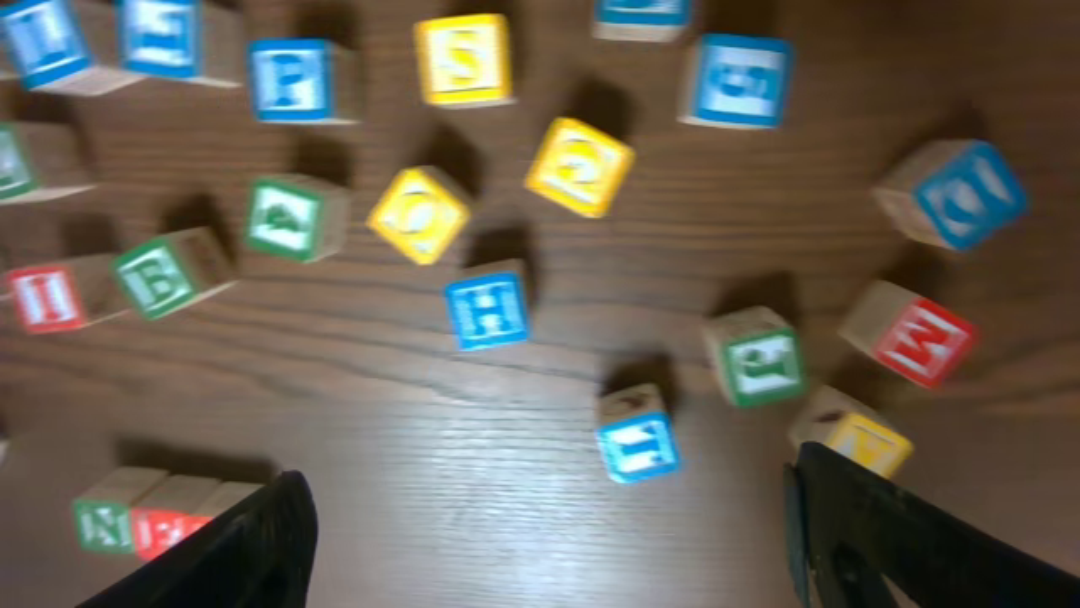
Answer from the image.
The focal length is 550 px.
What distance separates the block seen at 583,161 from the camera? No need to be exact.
~212 mm
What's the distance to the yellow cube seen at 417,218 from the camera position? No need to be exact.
~223 mm
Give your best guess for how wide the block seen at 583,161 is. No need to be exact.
~33 mm
